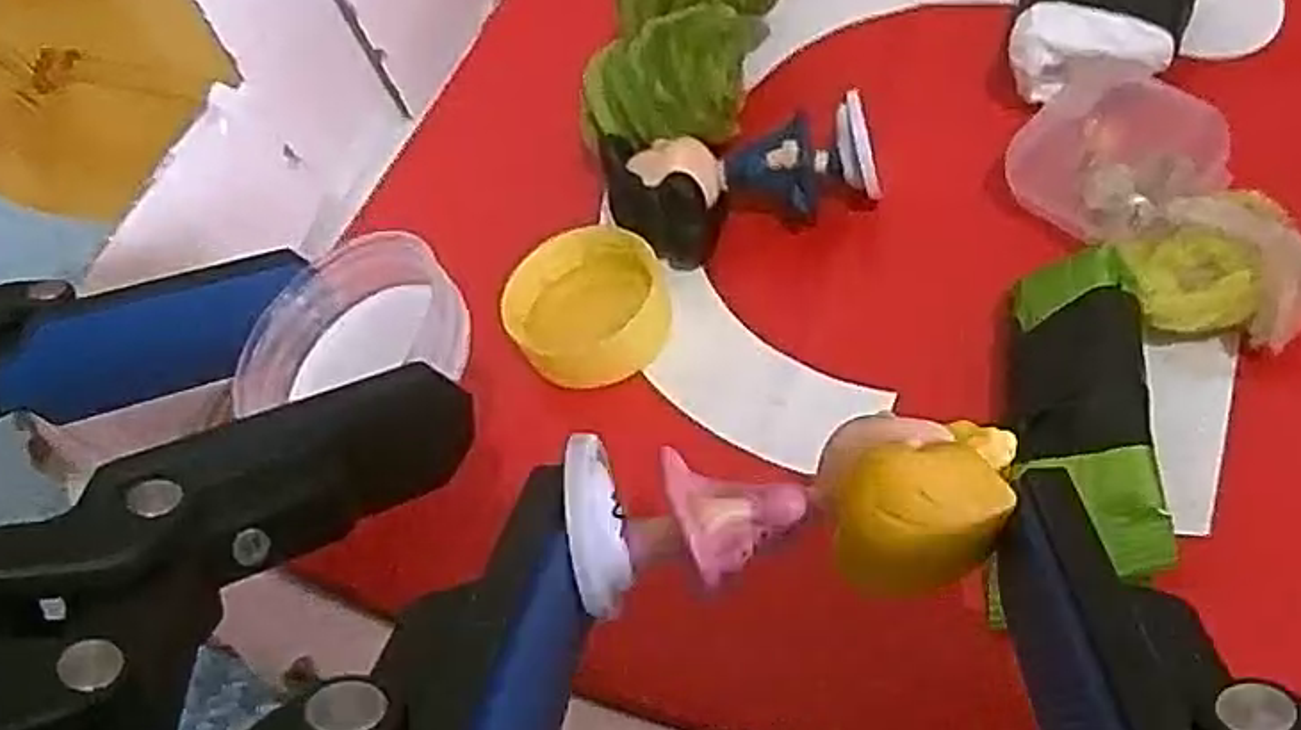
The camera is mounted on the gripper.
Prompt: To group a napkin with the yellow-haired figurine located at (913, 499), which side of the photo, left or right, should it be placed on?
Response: Right

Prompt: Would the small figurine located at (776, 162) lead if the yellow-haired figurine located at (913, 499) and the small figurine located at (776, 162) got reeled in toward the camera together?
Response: No

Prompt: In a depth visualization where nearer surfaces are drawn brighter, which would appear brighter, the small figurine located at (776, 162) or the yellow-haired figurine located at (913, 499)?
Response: The yellow-haired figurine

